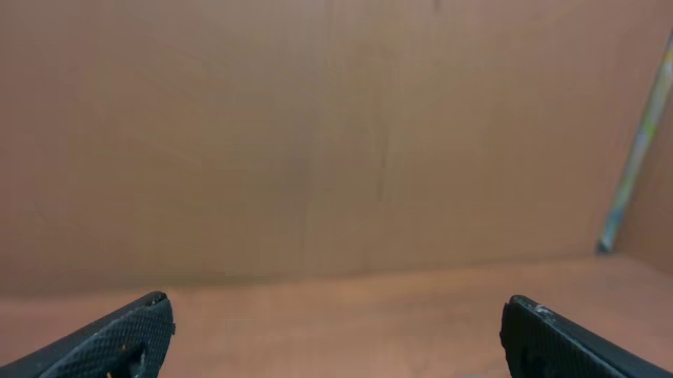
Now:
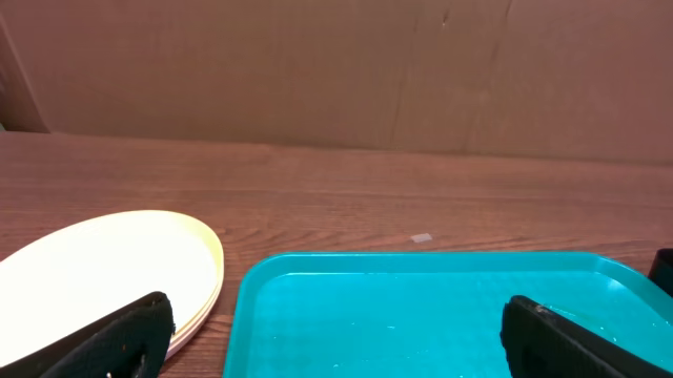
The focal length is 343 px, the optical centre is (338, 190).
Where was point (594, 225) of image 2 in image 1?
[479, 339]
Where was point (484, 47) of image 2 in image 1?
[370, 186]
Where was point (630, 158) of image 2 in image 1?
[503, 256]
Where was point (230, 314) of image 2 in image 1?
out of view
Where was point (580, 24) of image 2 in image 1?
[442, 163]
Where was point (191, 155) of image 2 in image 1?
[85, 319]
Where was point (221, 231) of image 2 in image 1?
out of view
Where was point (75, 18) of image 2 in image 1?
out of view
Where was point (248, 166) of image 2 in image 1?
hidden
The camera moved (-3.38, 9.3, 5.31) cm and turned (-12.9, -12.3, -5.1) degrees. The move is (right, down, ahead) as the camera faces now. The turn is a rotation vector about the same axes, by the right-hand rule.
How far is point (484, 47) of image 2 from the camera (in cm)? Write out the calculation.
Same point in image 1: (370, 186)
Lens distortion: small
Without the rotation = (370, 186) rotated by (12.9, 12.3, 5.1) degrees = (453, 112)
Shift in y = 112 - 47 = 65 px
Pixels from centre = 112 - 190 = -78 px
Depth = (focal length * move down - pixels from centre * move ahead) / shift = (343 * 9.3 - (-78) * 5.31) / 65 = (3189.9 - (-414.18)) / 65 = 3604.08 / 65 = 55.4 cm
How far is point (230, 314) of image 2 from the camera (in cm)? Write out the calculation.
Same point in image 1: out of view, so can't triangulate
Depth ≈ 28.9 cm
